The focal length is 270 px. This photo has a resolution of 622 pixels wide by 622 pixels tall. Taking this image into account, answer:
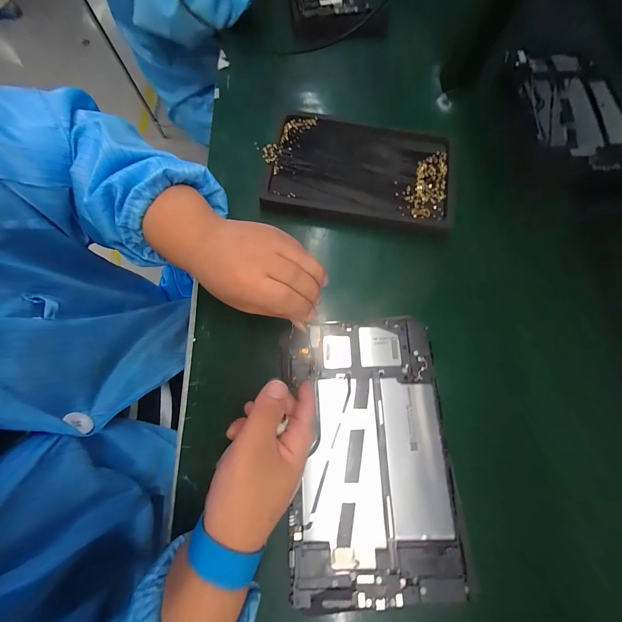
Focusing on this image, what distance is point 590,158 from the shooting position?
367 mm

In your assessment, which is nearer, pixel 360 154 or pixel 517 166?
pixel 360 154

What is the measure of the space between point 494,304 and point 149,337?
21.70 inches

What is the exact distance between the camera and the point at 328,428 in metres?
0.265

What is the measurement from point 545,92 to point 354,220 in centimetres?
36.2

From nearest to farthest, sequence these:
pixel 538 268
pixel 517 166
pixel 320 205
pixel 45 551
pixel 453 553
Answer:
1. pixel 45 551
2. pixel 453 553
3. pixel 320 205
4. pixel 517 166
5. pixel 538 268

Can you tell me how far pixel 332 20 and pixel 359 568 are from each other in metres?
0.730

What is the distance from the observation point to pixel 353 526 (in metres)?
0.242

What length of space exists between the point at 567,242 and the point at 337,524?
0.526 metres

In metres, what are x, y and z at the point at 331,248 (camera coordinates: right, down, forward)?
(0.037, -0.112, 0.491)

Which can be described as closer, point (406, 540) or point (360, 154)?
point (406, 540)

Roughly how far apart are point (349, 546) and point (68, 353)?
27.9cm

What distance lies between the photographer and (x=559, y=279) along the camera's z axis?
45.3cm

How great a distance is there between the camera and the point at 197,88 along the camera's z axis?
653 mm

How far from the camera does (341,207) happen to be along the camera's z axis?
0.345 meters

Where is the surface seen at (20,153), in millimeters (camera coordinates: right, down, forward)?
(-190, -103, 177)

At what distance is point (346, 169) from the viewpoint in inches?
14.35

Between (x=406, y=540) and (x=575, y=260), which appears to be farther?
(x=575, y=260)

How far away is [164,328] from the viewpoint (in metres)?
0.335

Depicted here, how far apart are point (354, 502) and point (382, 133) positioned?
444 millimetres

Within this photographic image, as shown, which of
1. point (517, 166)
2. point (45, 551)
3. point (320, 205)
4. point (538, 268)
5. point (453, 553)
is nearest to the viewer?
point (45, 551)

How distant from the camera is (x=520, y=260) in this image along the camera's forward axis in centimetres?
46.4

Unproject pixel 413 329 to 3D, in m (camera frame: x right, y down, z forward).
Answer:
(0.109, 0.020, 0.288)
